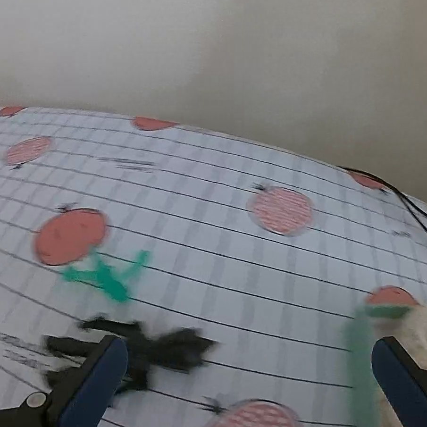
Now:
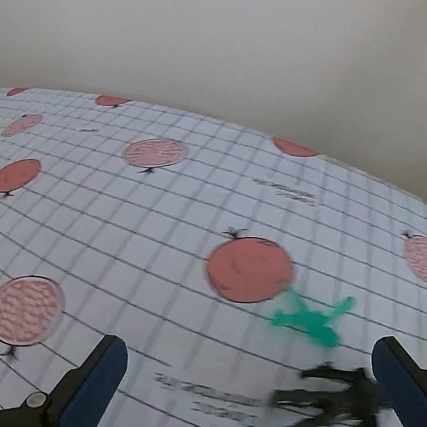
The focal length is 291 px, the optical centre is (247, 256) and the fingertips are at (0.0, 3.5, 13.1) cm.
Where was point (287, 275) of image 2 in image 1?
[99, 237]
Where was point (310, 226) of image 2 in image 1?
[139, 191]
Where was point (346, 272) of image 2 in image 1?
[165, 229]
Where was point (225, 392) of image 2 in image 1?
[28, 342]
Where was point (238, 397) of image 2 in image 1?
[37, 347]
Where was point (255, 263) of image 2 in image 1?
[74, 231]
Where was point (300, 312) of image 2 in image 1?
[97, 268]
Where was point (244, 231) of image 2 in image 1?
[74, 205]
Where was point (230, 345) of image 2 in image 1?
[38, 301]
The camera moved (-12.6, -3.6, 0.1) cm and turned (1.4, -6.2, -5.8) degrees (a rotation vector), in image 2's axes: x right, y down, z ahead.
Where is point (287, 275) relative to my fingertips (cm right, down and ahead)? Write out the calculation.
In image 1: (99, 237)
Lens distortion: too large to triangulate
Depth ≈ 22.8 cm
Right of the camera = (x - centre x) · depth / focal length = (287 - 247) · 22.8 / 291 = 3.1 cm
Down from the camera = (y - centre y) · depth / focal length = (275 - 256) · 22.8 / 291 = 1.5 cm
From the fingertips = (right, down, depth) - fingertips = (3.1, 1.5, 22.8) - (0.0, 3.5, 13.1) = (3.1, -2.0, 9.7) cm
Between the fingers? no
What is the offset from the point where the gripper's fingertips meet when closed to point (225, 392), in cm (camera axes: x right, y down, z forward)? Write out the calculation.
In image 1: (28, 342)
Lens distortion: too large to triangulate
Depth ≈ 16.6 cm
Right of the camera ≈ -1.4 cm
Down from the camera ≈ 8.4 cm
From the fingertips = (right, down, depth) - fingertips = (-1.4, 8.4, 16.6) - (0.0, 3.5, 13.1) = (-1.4, 4.9, 3.5) cm
Between the fingers? no
